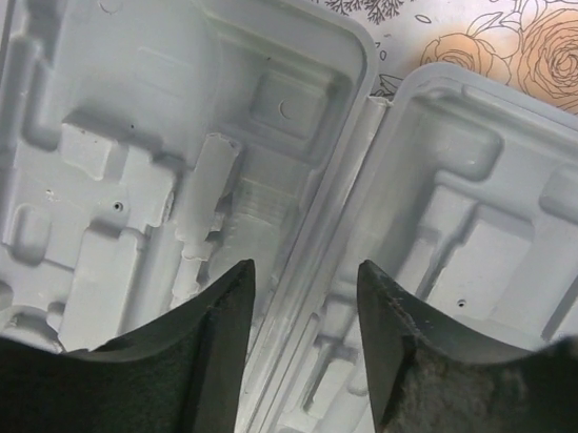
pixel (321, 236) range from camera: 17 centimeters
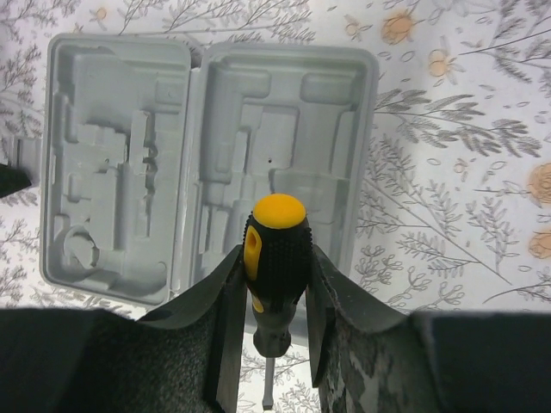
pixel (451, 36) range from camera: 22 centimeters
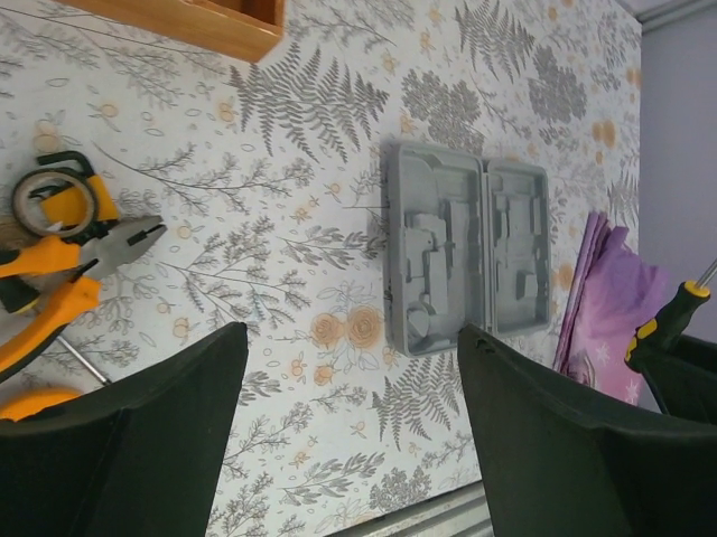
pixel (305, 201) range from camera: 36 centimeters
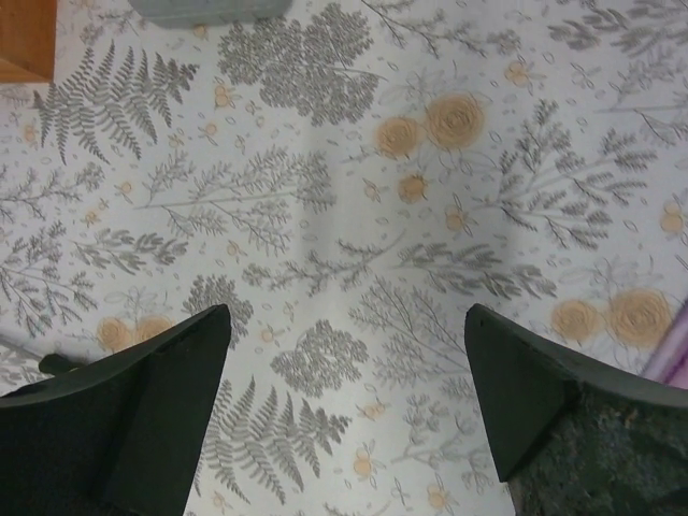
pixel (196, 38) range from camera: 33 centimeters
